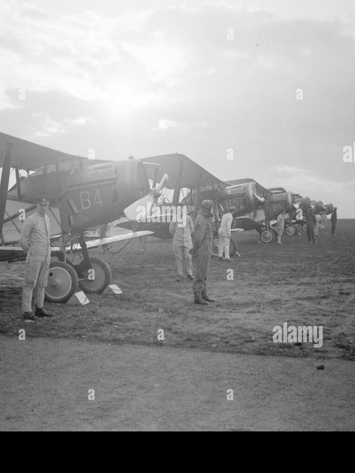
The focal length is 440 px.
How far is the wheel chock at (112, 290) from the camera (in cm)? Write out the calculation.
Edge pixels: (103, 290), (122, 292)
Real span: about 38.8 cm
Span in pixels = sqrt((122 - 103)^2 + (292 - 290)^2) = 19 px
Distance = focal length * real span / span in pixels = 440 * 38.8 / 19 = 898.5 cm
